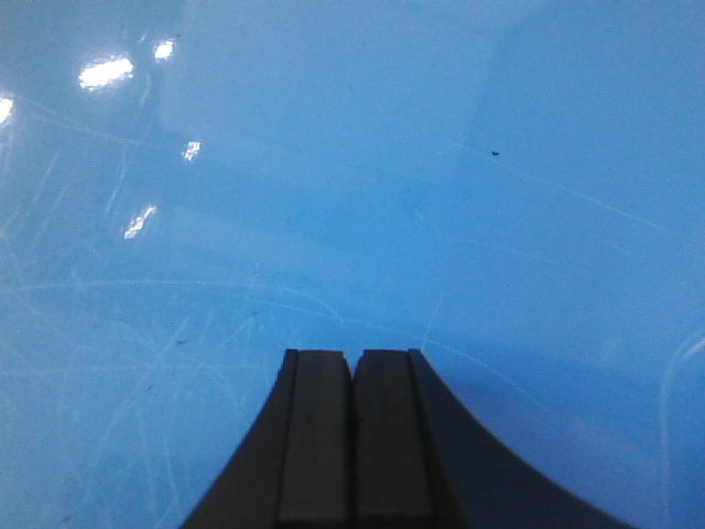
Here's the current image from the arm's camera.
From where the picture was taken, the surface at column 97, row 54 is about 7.2 in away.
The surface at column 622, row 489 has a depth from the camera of 6.2 in.
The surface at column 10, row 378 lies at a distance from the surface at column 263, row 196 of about 3.4 in.
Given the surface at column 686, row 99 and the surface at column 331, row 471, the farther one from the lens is the surface at column 686, row 99.
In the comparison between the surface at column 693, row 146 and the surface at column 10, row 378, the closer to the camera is the surface at column 10, row 378.
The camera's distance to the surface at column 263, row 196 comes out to 6.9 in.
